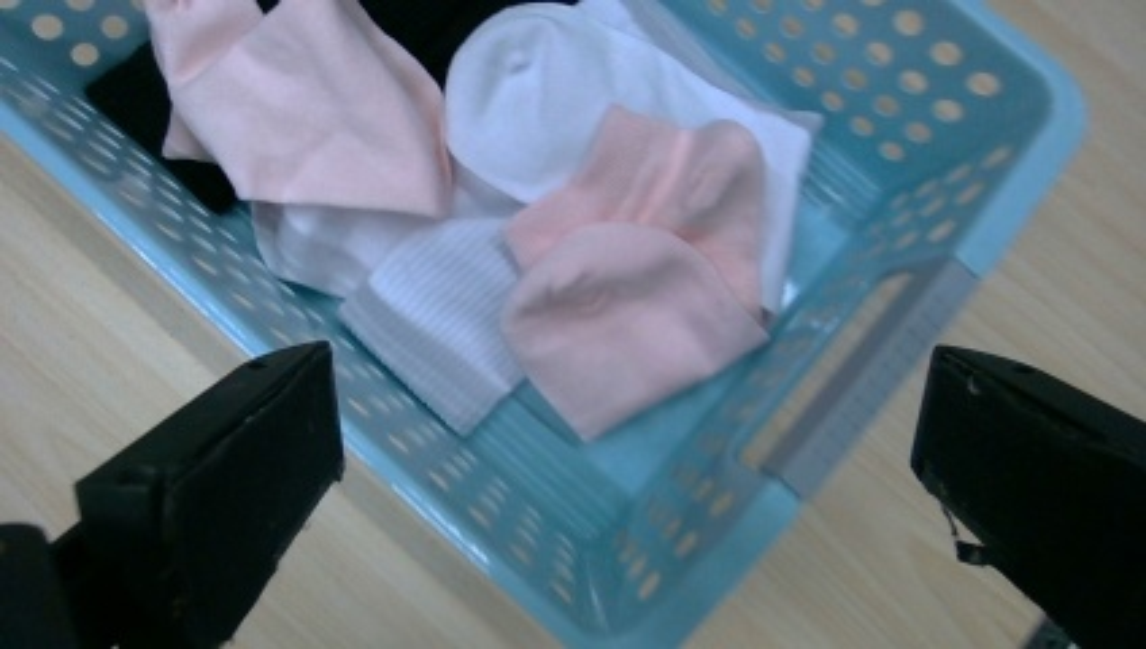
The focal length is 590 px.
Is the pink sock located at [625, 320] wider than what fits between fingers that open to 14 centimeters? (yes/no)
No
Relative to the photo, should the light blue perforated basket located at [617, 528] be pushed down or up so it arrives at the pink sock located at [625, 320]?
Up
